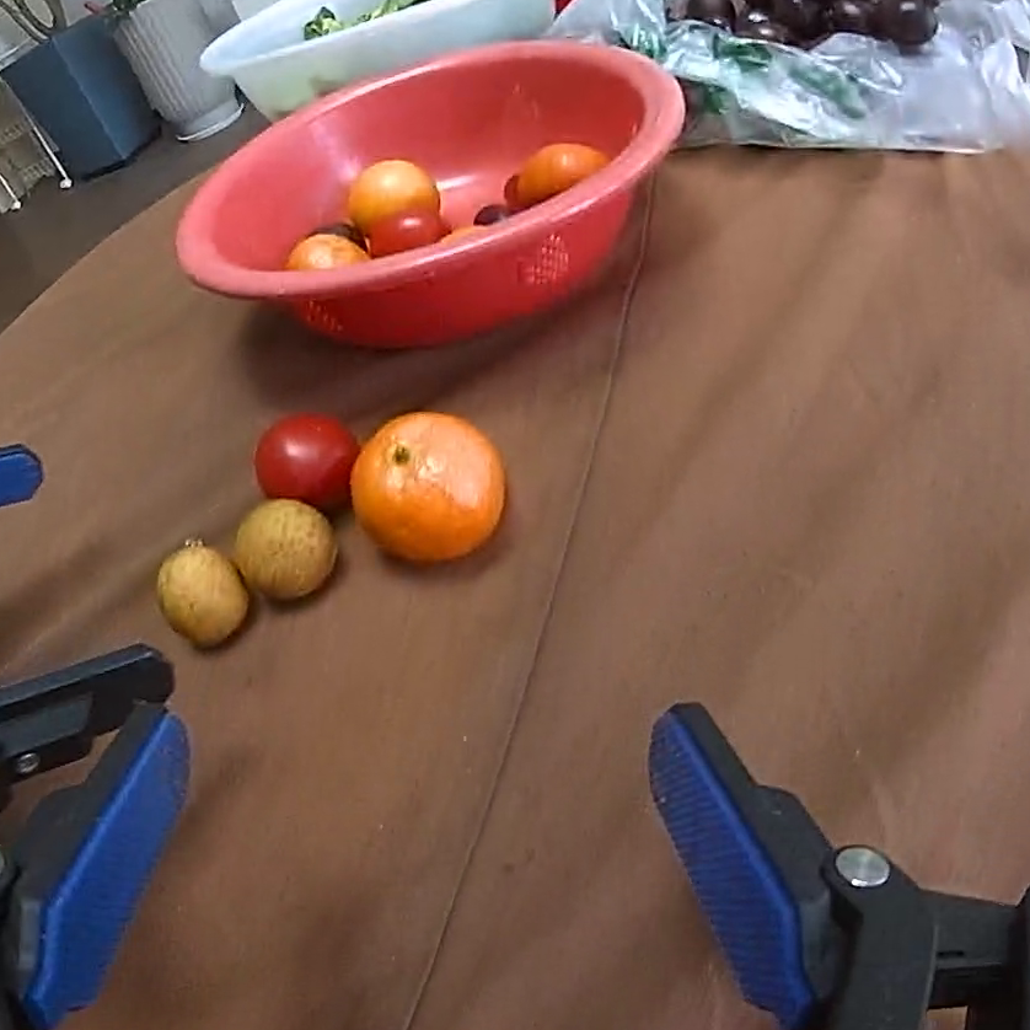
Query: If the fingers spread to 0.7 in, is the small orange seen at (430,471) too wide for them? (Y/N)
Result: Y
Query: If the red bowl seen at (478,111) stays put, does the small orange seen at (430,471) need a nudge closer to the camera or farther from the camera to meet it?
Result: Farther
Query: The tomato seen at (403,228) remains still. In the picture, must the small orange seen at (430,471) travel down or up to get to it?
Result: Up
Query: Relative to the tomato seen at (403,228), how far left/right, up/down and forward/back is the red bowl seen at (478,111), using the camera's directions? Answer in inches.
Result: Right: 1.3 in / up: 3.1 in / forward: 1.7 in
